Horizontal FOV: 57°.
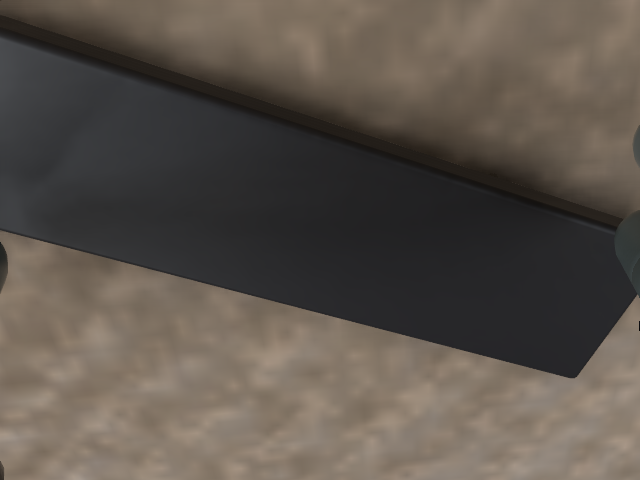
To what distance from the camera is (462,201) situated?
5.83 inches

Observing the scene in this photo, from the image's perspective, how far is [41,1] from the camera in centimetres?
13.3

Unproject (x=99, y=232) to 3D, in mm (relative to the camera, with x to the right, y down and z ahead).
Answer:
(-55, -2, 148)

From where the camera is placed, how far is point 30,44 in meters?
0.126

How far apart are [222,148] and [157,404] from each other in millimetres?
98

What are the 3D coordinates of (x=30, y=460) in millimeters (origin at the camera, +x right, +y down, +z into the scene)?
(-100, 76, 205)

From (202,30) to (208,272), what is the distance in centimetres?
6.0

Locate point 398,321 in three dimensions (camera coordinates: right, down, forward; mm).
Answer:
(22, 23, 166)

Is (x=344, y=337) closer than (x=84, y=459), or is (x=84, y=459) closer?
(x=344, y=337)

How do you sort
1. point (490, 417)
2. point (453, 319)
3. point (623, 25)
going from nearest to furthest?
1. point (623, 25)
2. point (453, 319)
3. point (490, 417)

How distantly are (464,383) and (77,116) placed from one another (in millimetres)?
141

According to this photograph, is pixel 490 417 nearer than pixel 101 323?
No

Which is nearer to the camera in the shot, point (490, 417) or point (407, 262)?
point (407, 262)

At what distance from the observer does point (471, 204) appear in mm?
149

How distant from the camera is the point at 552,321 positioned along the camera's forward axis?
6.62 inches

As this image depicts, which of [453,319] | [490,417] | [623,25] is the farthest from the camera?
[490,417]

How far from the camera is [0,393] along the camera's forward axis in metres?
0.189

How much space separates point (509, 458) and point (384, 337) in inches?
2.95

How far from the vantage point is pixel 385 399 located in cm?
19.7

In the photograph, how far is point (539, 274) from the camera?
0.525 ft

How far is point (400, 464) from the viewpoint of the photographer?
0.214m

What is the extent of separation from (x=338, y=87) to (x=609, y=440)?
0.161 metres

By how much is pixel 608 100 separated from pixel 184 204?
109mm
